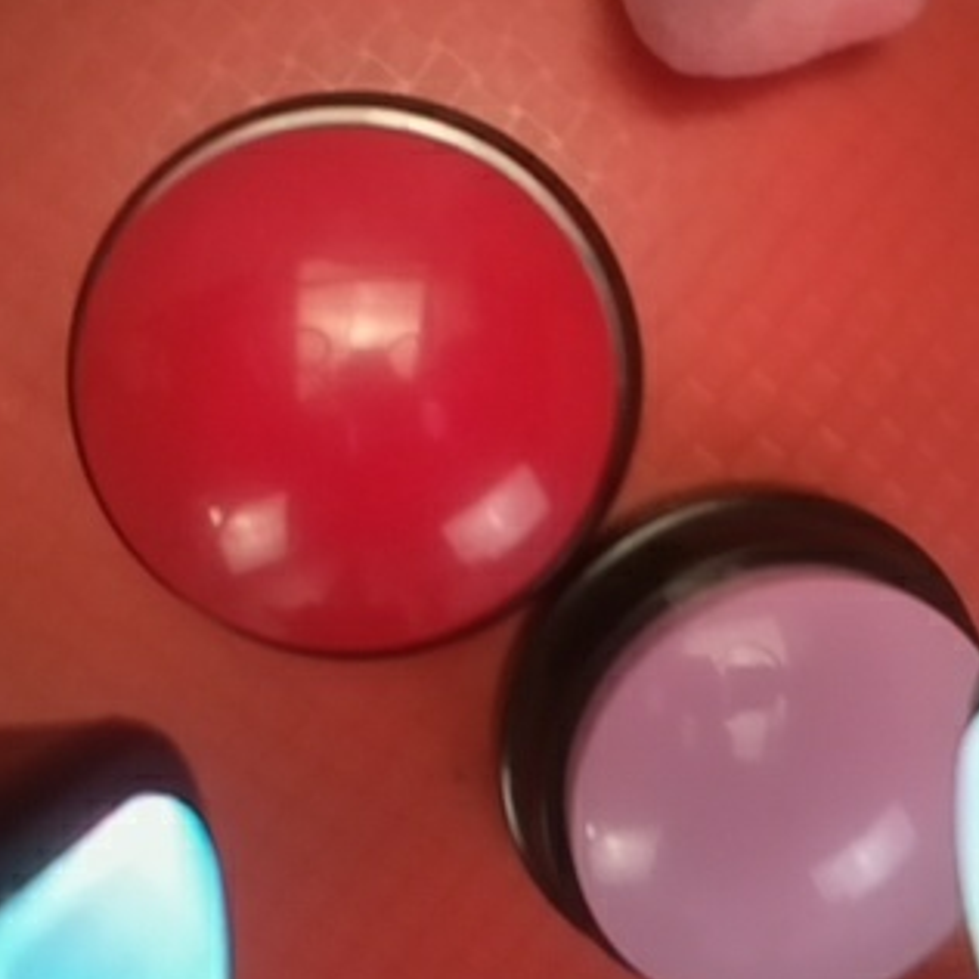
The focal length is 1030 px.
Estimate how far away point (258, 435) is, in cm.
13.4
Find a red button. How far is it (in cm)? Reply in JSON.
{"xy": [351, 382], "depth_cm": 13.4}
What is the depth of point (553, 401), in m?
0.142
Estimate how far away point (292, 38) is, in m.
0.163
